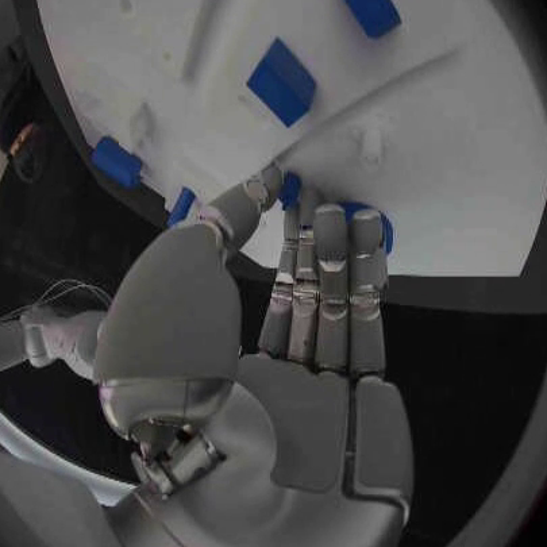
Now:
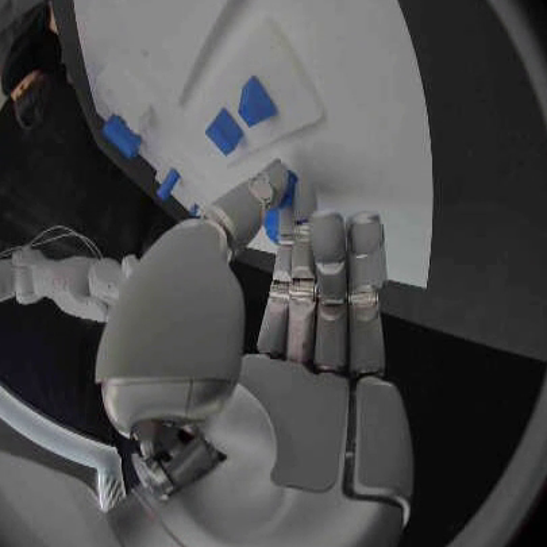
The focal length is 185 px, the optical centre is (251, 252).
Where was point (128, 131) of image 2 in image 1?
[124, 153]
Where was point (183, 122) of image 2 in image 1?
[192, 111]
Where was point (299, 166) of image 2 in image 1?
[397, 140]
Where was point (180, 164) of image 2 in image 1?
[194, 180]
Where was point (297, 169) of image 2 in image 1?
[394, 145]
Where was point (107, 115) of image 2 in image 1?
[96, 140]
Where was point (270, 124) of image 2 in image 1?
[373, 57]
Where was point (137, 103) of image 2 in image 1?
[126, 106]
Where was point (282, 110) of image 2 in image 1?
[402, 24]
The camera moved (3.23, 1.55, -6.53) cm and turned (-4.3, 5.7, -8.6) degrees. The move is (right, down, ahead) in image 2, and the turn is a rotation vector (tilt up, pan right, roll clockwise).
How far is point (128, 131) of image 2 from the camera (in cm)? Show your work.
Same point in image 1: (124, 153)
Lens distortion: too large to triangulate
Estimated depth ~ 22.4 cm
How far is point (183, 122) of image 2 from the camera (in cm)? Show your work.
Same point in image 1: (192, 111)
Lens distortion: too large to triangulate
Estimated depth ~ 16.4 cm
